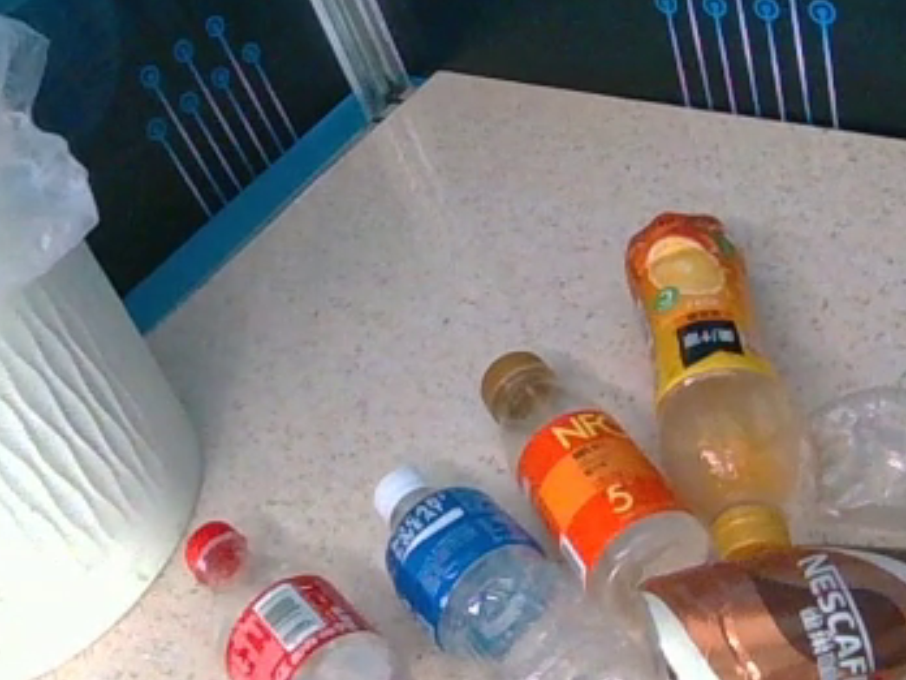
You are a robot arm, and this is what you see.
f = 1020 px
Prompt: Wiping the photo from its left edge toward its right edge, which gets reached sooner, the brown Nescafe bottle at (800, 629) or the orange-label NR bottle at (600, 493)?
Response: the orange-label NR bottle

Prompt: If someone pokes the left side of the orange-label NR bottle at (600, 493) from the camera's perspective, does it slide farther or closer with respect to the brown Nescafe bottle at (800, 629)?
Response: closer

